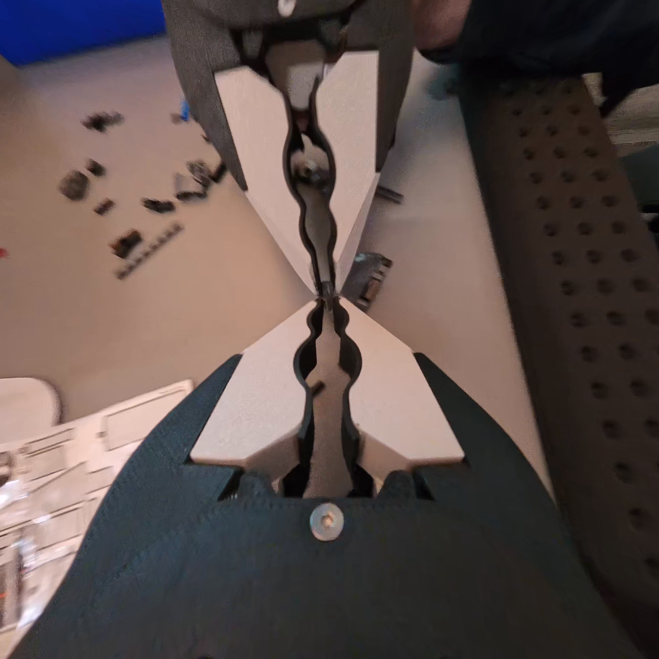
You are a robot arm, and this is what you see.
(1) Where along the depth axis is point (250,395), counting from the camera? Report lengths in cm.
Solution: 7.9 cm
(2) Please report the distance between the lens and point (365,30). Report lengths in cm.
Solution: 10.3 cm
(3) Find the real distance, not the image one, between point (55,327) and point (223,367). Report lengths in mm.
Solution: 215 mm
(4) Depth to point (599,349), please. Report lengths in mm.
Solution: 168 mm
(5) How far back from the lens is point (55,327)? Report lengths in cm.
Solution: 21.3 cm
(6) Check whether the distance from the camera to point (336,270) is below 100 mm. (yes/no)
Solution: No
